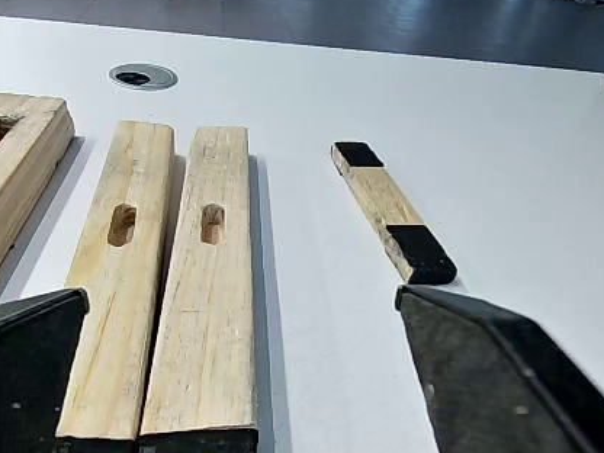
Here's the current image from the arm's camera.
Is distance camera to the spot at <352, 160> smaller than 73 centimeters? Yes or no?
Yes
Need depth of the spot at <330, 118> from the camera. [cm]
Approximately 38.3 centimeters.
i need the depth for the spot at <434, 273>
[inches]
About 9.2 inches from the camera.
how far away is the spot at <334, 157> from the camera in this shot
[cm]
Close to 32.4 centimeters.
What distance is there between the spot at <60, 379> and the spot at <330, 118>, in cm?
About 33.4 centimeters, straight-line.
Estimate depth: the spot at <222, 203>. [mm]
I'd estimate 222 millimeters.
